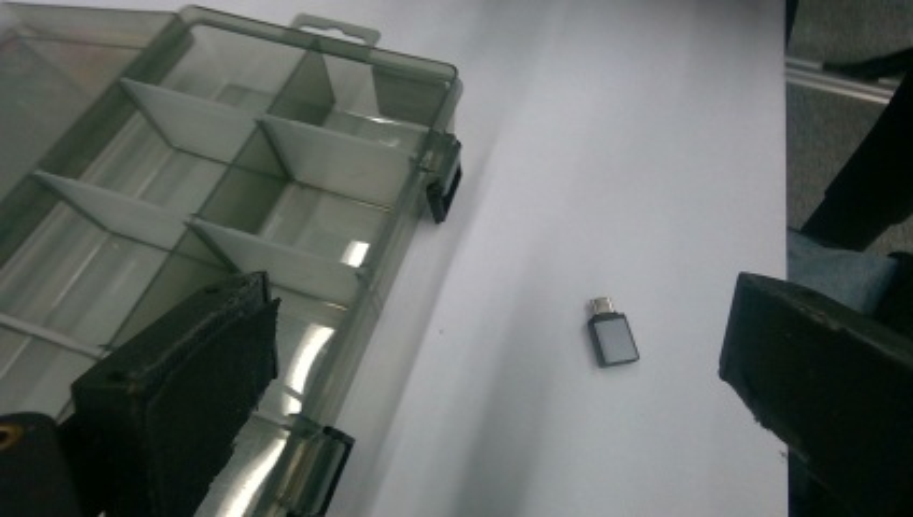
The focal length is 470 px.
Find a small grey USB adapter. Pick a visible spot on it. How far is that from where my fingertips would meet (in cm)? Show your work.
Where the fingertips would meet: at (499, 285), depth: about 11.2 cm
Small grey USB adapter: at (610, 330), depth: about 17.4 cm
Forward = object depth - fingertip depth = 17.4 - 11.2 = 6.2 cm
Right of the fingertips: about 4.8 cm
Down from the fingertips: about 2.1 cm
Straight-line distance = sqrt(forward^2 + right^2 + down^2) = sqrt(6.2^2 + 4.8^2 + 2.1^2) = 8.1 cm
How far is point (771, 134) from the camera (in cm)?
22.6
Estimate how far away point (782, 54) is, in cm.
25.2
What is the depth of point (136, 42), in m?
0.23
